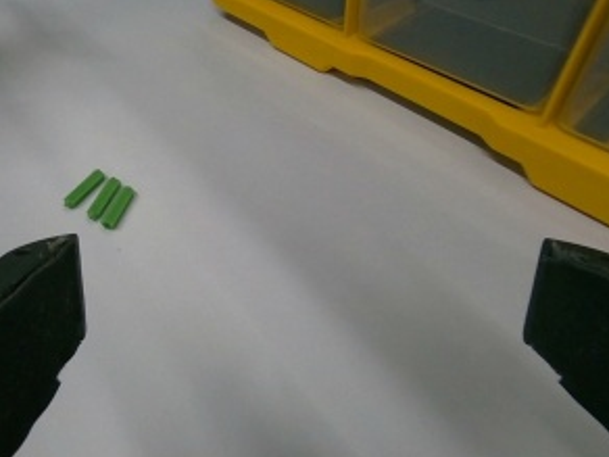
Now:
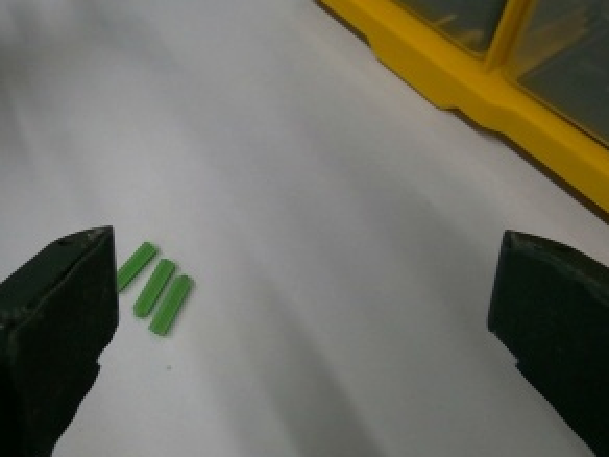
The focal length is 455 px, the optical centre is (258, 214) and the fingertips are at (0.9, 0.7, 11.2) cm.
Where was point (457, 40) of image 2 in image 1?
[327, 20]
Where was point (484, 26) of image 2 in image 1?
[340, 6]
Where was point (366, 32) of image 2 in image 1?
[263, 28]
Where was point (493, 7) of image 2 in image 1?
out of view
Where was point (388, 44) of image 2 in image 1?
[280, 32]
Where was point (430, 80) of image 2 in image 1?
[311, 51]
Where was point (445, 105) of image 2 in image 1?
[324, 67]
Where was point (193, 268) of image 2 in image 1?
[136, 184]
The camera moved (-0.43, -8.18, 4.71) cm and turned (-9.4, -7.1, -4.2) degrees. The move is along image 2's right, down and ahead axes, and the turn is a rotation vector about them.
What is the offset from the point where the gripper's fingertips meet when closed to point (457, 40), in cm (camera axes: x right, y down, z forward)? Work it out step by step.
In image 1: (327, 20)
Lens distortion: small
With the camera's turn undone = (327, 20) rotated by (9.4, 7.1, 4.2) degrees = (414, -75)
Disparity in y = -75 - 40 = -115 px
Pixels from centre = -75 - 214 = -289 px
Depth = (focal length * move down - pixels from centre * move ahead) / disparity = (455 * (-8.18) - (-289) * 4.71) / (-115) = (-3721.9 - (-1361.19)) / (-115) = -2360.71 / (-115) = 20.5 cm
Right of the camera = (x - centre x) * depth / focal length = (457 - 258) * 20.5 / 455 = 9.0 cm
Down from the camera = (y - centre y) * depth / focal length = (40 - 214) * 20.5 / 455 = -7.8 cm
Offset = (right, down, depth) - fingertips = (9.0, -7.8, 20.5) - (0.9, 0.7, 11.2) = (8.1, -8.5, 9.3) cm
Would closing now pinch that exact spot? no
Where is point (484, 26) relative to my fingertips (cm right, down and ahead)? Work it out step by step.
In image 1: (340, 6)
Lens distortion: small
With the camera's turn undone = (340, 6) rotated by (9.4, 7.1, 4.2) degrees = (431, -92)
Disparity in y = -92 - 26 = -118 px
Pixels from centre = -92 - 214 = -306 px
Depth = (focal length * move down - pixels from centre * move ahead) / disparity = (455 * (-8.18) - (-306) * 4.71) / (-118) = (-3721.9 - (-1441.26)) / (-118) = -2280.64 / (-118) = 19.3 cm
Right of the camera: about 9.7 cm
Down from the camera: about -8.1 cm
Offset = (right, down, depth) - fingertips = (9.7, -8.1, 19.3) - (0.9, 0.7, 11.2) = (8.8, -8.8, 8.1) cm
Would closing now pinch that exact spot? no
